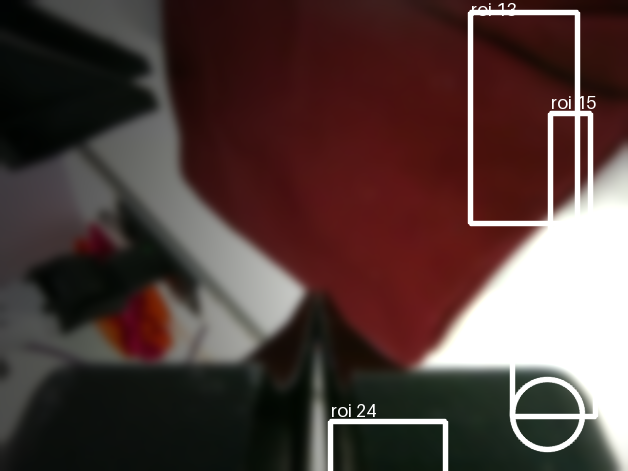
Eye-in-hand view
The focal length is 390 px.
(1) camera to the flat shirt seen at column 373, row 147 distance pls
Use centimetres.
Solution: 18.9
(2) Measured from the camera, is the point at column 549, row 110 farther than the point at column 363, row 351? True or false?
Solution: True.
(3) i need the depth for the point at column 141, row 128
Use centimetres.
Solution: 40.2
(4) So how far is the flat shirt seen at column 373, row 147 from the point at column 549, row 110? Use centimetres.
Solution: 7.8
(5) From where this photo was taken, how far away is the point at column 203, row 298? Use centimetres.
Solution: 48.5
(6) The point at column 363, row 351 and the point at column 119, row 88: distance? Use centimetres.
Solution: 22.7
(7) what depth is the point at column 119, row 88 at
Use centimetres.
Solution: 23.0
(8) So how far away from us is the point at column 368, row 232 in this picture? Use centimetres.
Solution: 22.0
